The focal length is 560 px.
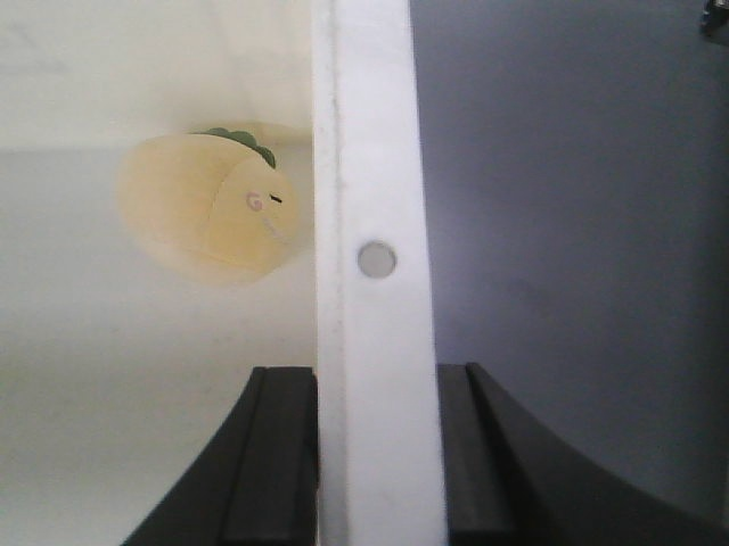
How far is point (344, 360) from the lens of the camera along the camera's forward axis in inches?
3.59

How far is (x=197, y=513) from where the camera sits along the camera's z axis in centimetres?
7.1

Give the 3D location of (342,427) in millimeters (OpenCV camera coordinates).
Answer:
(-3, 27, 89)

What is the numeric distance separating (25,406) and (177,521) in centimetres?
29.4

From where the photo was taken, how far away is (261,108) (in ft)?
0.963

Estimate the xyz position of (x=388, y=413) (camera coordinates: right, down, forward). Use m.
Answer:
(0.004, 0.026, 0.090)

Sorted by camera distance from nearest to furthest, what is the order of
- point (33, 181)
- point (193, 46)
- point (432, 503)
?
point (432, 503) < point (193, 46) < point (33, 181)

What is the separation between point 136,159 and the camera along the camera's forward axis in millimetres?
265

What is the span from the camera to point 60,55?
0.836ft

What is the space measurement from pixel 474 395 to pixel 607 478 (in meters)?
0.029

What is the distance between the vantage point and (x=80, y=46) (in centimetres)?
25.0

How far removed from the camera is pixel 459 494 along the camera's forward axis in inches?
3.18

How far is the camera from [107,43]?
24.9 cm

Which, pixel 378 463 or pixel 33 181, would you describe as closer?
pixel 378 463

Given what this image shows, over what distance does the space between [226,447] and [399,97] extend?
0.071 metres

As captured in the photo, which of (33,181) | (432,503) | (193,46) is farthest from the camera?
(33,181)

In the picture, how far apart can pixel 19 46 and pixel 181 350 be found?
16.3 cm

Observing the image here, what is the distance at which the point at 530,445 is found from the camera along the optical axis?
0.083 meters

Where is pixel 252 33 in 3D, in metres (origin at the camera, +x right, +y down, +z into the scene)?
(-0.048, -0.095, 0.244)

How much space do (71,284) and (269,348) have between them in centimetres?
12.1

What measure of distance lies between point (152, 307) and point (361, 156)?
24.0 centimetres

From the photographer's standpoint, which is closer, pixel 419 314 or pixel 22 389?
pixel 419 314

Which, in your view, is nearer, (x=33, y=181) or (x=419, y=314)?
(x=419, y=314)
